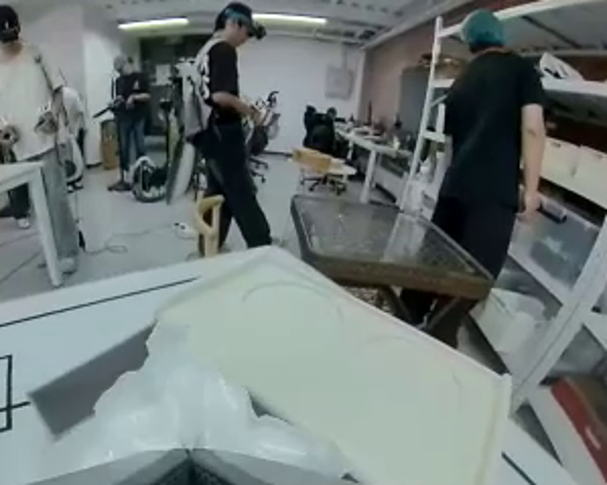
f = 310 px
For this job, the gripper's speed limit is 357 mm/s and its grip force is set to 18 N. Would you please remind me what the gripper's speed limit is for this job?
The gripper's speed limit for this job is 357 mm/s.

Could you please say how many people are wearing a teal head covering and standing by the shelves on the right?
There is one person like that by the shelves on the right.

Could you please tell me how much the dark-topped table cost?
Sorry, the photo can't show that.

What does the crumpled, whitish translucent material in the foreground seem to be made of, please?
It seems to be made of thin plastic.

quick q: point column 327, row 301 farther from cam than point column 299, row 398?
yes

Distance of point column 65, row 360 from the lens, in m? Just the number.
0.215

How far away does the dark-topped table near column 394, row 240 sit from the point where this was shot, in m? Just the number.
1.148

